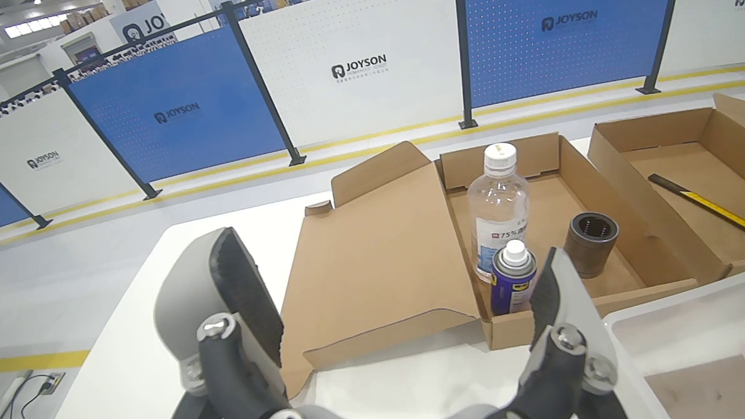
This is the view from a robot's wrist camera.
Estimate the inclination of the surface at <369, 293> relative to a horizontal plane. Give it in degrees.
16

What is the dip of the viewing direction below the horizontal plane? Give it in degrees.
38

